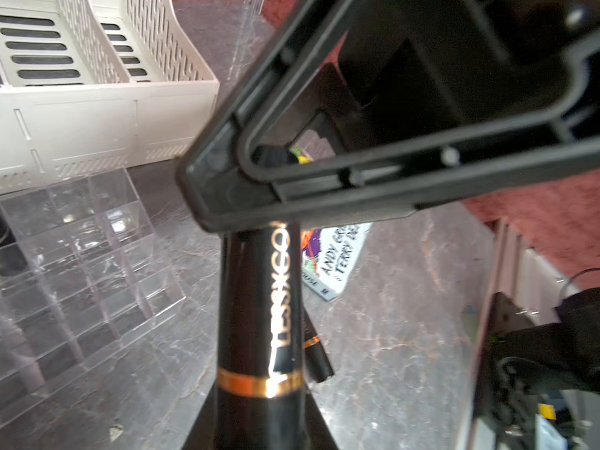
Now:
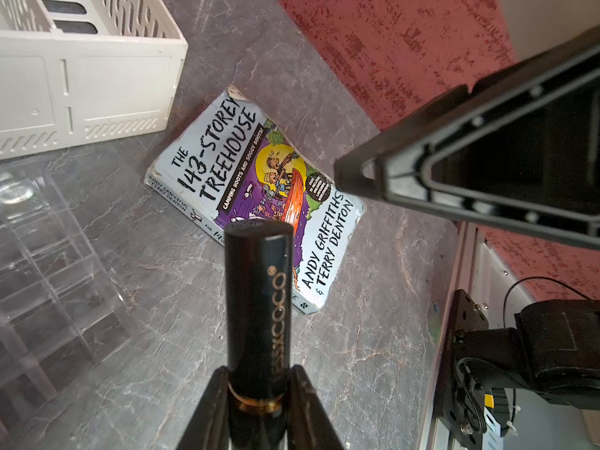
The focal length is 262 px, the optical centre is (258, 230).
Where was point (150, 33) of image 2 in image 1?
[193, 79]
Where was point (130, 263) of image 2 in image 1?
[176, 249]
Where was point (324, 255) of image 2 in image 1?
[341, 248]
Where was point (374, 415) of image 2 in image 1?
[402, 402]
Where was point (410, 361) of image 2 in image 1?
[442, 356]
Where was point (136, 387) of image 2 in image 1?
[180, 343]
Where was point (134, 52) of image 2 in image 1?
[183, 91]
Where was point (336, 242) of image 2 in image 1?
[354, 236]
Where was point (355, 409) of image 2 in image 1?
[381, 392]
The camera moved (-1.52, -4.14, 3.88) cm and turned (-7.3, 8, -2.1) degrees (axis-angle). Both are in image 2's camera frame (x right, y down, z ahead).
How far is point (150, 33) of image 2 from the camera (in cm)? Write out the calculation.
Match in image 1: (193, 79)
Lens distortion: small, but non-square pixels can throw off triangulation
Depth ≈ 21.7 cm
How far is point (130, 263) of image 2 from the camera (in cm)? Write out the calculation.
Match in image 1: (176, 249)
Lens distortion: small
Without the rotation = (176, 249) rotated by (7.3, -8, 2.1) degrees = (134, 212)
Shift in y = 212 − 263 = -51 px
Pixels from centre = 212 − 230 = -18 px
Depth = (focal length × move down − pixels from centre × move ahead) ÷ shift = (262 × (-4.14) − (-18) × 3.88) ÷ (-51) = (-1084.68 − (-69.84)) ÷ (-51) = -1014.84 ÷ (-51) = 19.9 cm
